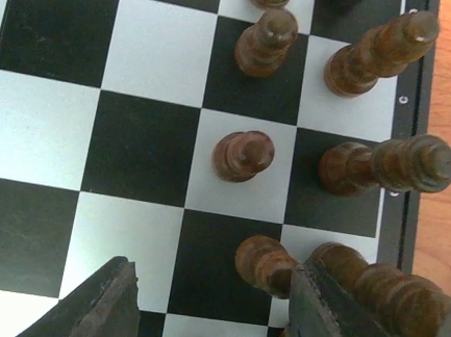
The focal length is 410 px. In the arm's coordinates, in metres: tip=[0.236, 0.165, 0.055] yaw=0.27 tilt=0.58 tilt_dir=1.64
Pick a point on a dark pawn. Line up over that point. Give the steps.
Dark pawn: pixel (262, 46)
Where the gripper would land: (206, 261)
Gap right in the image ≈ 0.014 m
Gap up in the image ≈ 0.062 m
Image right, in the arm's axes = (cos(yaw), sin(yaw)) = (cos(0.27), sin(0.27)) = (0.964, 0.267)
Image up, in the arm's axes = (-sin(yaw), cos(yaw)) = (-0.267, 0.964)
Move = gap right × image right + gap up × image up = 0.014 × (0.964, 0.267) + 0.062 × (-0.267, 0.964) = (-0.003, 0.064) m
New position = tip + move = (0.236, 0.165) + (-0.003, 0.064) = (0.233, 0.229) m
Distance to move = √((-0.003)² + 0.064²) = 0.064 m
Lined up already (within 0.02 m)? 0.064 ≥ 0.02, so no
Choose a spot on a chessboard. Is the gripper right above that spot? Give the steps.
Chessboard: pixel (64, 87)
Where the gripper would land: (206, 261)
Gap right in the image ≈ -0.044 m
Gap up in the image ≈ 0.052 m
Image right, in the arm's axes = (cos(yaw), sin(yaw)) = (cos(0.27), sin(0.27)) = (0.964, 0.267)
Image up, in the arm's axes = (-sin(yaw), cos(yaw)) = (-0.267, 0.964)
Move = gap right × image right + gap up × image up = -0.044 × (0.964, 0.267) + 0.052 × (-0.267, 0.964) = (-0.056, 0.038) m
New position = tip + move = (0.236, 0.165) + (-0.056, 0.038) = (0.180, 0.203) m
Distance to move = √((-0.056)² + 0.038²) = 0.068 m
Lined up (within 0.02 m)? 0.068 ≥ 0.02, so no
